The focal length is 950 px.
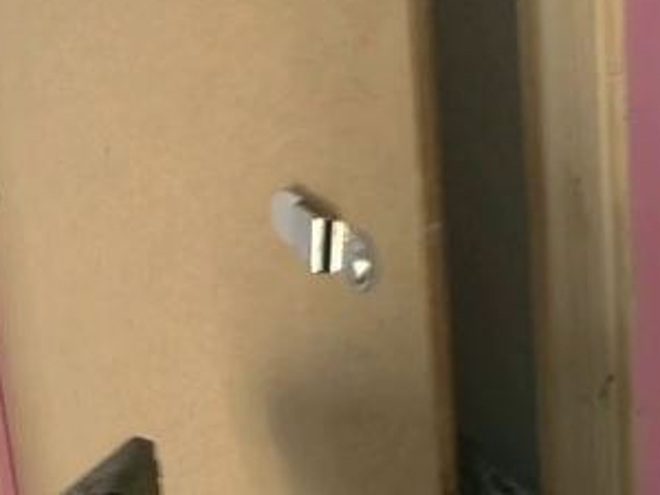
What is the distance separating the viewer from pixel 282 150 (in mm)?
135

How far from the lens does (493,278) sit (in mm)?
116

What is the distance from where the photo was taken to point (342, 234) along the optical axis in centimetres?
13.3

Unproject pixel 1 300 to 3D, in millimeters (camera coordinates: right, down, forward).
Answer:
(-122, 20, 350)

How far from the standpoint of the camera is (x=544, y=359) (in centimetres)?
11.5

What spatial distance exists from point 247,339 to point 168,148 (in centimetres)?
4.4

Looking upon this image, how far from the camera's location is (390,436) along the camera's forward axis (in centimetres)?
12.0

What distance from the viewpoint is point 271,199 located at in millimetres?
139

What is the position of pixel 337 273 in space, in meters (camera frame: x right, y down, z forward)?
(0.001, 0.004, 0.126)

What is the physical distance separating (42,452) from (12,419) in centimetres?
5.2

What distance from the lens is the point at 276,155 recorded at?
5.41 inches

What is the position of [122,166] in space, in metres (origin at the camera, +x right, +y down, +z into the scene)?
(-0.044, -0.017, 0.203)

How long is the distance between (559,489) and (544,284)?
2.5 cm

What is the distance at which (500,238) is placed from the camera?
0.11m

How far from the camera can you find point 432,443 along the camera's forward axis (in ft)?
0.37
